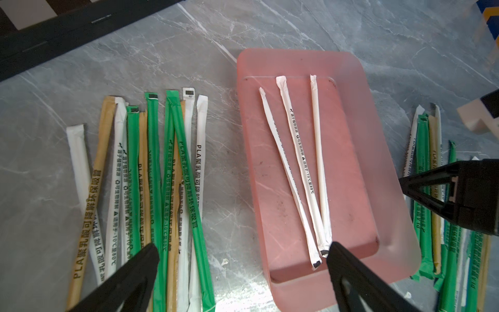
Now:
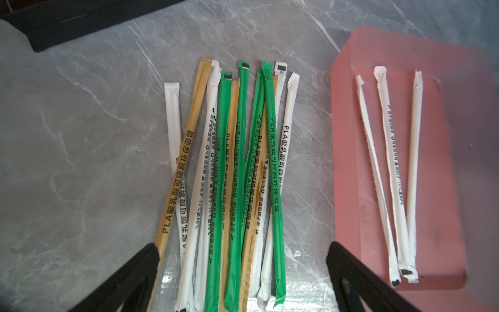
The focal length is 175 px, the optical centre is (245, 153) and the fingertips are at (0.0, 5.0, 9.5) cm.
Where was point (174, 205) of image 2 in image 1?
[85, 247]
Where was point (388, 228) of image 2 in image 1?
[303, 217]
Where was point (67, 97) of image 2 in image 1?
out of view
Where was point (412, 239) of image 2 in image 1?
[326, 222]
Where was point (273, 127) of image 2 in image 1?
[184, 149]
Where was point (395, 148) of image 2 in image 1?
[301, 144]
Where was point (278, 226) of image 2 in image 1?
[198, 240]
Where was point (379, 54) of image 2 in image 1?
[275, 66]
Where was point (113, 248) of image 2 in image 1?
[24, 308]
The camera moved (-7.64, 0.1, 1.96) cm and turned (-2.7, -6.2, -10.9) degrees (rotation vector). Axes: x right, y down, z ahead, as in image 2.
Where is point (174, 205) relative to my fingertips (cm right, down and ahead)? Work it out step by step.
In image 1: (85, 247)
Lens distortion: small
Without the rotation = (85, 247) rotated by (2.7, 6.2, 10.9) degrees = (107, 202)
Disparity in x = 107 − 174 = -67 px
Pixels from centre = 107 − 245 = -138 px
Depth = (focal length × move right − pixels from centre × move ahead) / disparity = (175 × (-7.64) − (-138) × 1.96) / (-67) = (-1337 − (-270.48)) / (-67) = -1066.52 / (-67) = 15.9 cm
Right of the camera ≈ -6.5 cm
Down from the camera ≈ 4.4 cm
Offset = (right, down, depth) − fingertips = (-6.5, 4.4, 15.9) − (0.0, 5.0, 9.5) = (-6.5, -0.6, 6.4) cm
Between the fingers? no
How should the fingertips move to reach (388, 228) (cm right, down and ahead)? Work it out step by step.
In image 1: (303, 217)
Lens distortion: small
Without the rotation = (303, 217) rotated by (2.7, 6.2, 10.9) degrees = (311, 222)
Disparity in x = 311 − 388 = -77 px
Pixels from centre = 311 − 245 = 66 px
Depth = (focal length × move right − pixels from centre × move ahead) / disparity = (175 × (-7.64) − 66 × 1.96) / (-77) = (-1337 − 129.36) / (-77) = -1466.36 / (-77) = 19.0 cm
Right of the camera ≈ 15.6 cm
Down from the camera ≈ 7.7 cm
Offset = (right, down, depth) − fingertips = (15.6, 7.7, 19.0) − (0.0, 5.0, 9.5) = (15.6, 2.7, 9.5) cm
Between the fingers? no
